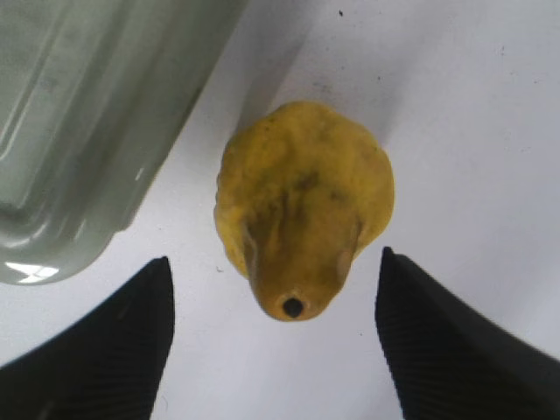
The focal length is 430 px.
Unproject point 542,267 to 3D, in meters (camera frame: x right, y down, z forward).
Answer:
(0.150, 0.042, 0.250)

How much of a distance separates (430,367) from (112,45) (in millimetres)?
156

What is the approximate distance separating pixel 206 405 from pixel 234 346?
39 mm

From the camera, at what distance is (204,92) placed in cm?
18.1

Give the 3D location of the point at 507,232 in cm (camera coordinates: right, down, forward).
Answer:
(12.3, 2.1, 23.7)

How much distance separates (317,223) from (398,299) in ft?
0.111

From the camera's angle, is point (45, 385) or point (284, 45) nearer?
point (45, 385)

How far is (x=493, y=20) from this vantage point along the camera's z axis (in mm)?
197

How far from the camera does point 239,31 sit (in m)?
0.177

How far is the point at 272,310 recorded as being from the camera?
0.396ft

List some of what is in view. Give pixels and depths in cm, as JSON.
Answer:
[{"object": "pear", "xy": [302, 200], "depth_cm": 13.3}]

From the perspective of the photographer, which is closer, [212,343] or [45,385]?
[45,385]

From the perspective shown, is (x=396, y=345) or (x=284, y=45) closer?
(x=396, y=345)

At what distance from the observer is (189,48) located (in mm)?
173

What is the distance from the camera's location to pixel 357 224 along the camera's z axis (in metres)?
0.142

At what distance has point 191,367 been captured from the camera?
22.4 centimetres

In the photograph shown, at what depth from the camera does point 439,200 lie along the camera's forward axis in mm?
222

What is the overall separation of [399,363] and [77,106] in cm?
14.8
